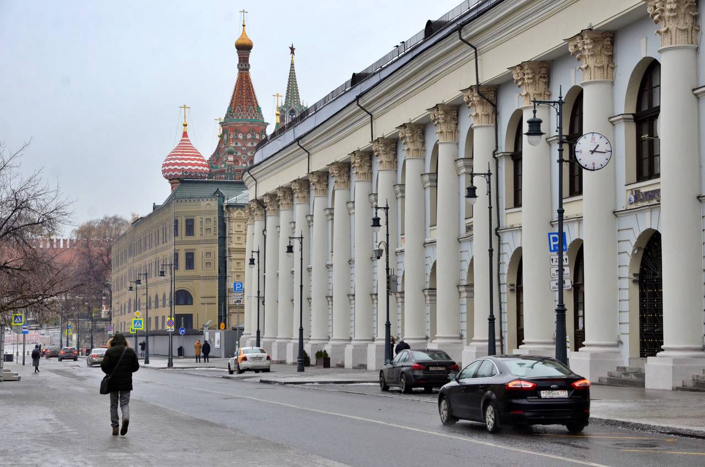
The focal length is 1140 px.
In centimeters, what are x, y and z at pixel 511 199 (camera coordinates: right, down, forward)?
(571, -121, 4081)

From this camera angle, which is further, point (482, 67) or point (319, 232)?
point (319, 232)

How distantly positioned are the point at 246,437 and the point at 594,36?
65.2 feet

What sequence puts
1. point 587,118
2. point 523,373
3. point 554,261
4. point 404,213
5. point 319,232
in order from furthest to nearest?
point 319,232 > point 404,213 > point 587,118 > point 554,261 > point 523,373

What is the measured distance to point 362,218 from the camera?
56656mm

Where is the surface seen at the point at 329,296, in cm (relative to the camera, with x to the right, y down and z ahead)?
(-130, 354, 6462)

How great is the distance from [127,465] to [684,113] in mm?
19801

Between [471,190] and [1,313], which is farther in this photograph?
[1,313]

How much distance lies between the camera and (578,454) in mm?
15430

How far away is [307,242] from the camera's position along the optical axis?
224 ft

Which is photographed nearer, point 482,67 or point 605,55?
point 605,55

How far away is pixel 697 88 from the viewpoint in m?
29.3

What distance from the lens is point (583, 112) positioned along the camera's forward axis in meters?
34.4

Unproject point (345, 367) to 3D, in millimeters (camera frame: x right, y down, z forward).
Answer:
(-375, 6732, 57469)

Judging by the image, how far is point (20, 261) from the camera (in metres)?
44.0

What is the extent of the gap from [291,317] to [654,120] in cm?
4256

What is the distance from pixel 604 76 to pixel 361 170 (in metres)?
24.2

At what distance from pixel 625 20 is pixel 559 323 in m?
10.7

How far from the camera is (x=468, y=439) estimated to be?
1794cm

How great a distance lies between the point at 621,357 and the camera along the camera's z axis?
32531 millimetres

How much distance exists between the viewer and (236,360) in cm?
5662

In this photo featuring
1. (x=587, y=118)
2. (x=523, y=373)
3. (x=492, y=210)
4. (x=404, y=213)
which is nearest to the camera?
(x=523, y=373)

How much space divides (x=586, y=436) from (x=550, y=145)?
20.0 m
